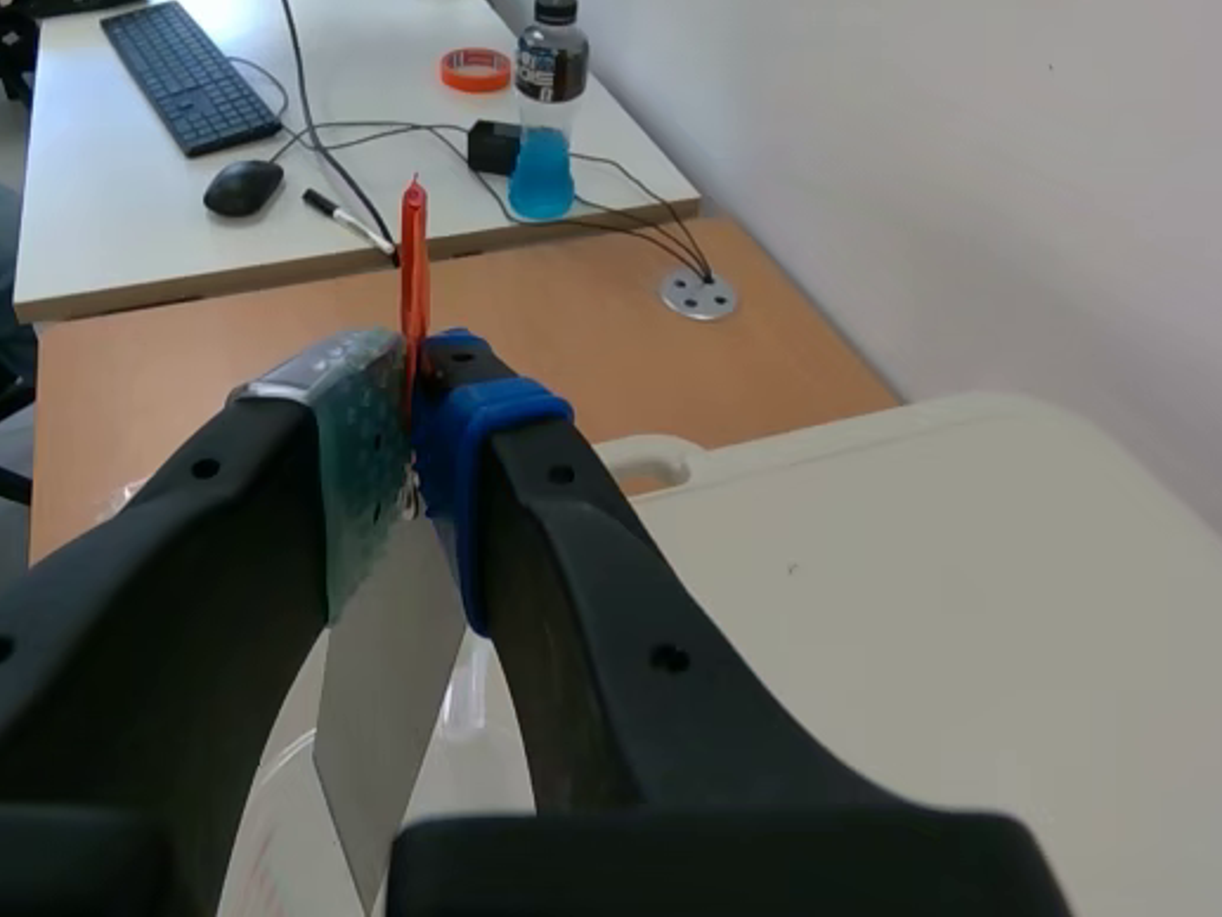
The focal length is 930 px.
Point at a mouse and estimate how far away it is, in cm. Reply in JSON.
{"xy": [242, 190], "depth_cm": 94.0}
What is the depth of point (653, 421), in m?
0.767
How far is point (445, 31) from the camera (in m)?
1.297
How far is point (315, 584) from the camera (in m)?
0.106
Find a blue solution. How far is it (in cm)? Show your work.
Location: (542, 194)
Edges: (541, 128), (541, 218)
Size in the image = 218 − 128 = 90 px
Actual size ≈ 9.1 cm
Depth = focal length × actual size ÷ size in the image = 930 × 9.1 ÷ 90 = 94.0 cm
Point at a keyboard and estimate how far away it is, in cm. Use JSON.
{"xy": [195, 88], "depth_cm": 111.7}
